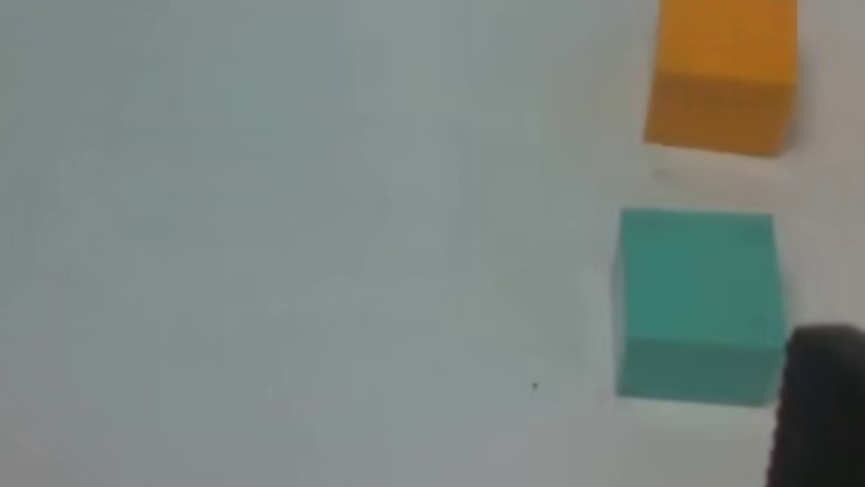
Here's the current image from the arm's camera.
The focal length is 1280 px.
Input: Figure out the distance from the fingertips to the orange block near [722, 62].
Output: Approximately 11.9 inches
